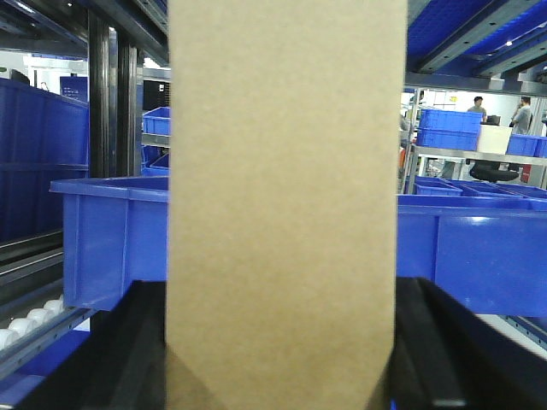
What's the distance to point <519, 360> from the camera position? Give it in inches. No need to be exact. About 3 in
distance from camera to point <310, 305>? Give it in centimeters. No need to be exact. About 9 cm
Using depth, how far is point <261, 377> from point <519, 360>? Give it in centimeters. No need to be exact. About 5 cm
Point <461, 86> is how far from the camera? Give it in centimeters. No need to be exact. About 99 cm
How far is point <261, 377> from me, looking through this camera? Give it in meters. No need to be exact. About 0.09 m
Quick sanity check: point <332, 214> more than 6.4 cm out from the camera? Yes
